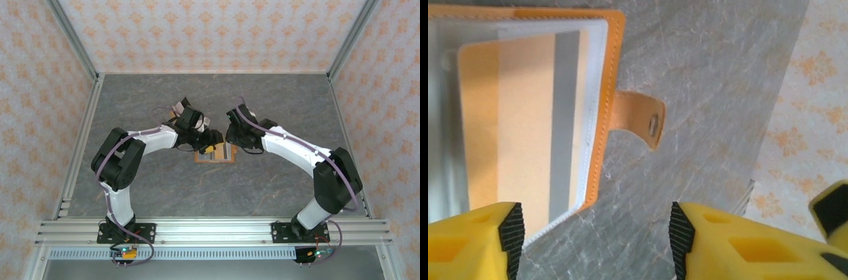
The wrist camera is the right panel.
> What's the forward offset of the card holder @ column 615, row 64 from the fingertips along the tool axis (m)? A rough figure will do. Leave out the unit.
0.08
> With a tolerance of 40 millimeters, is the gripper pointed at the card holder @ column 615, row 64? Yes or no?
Yes.
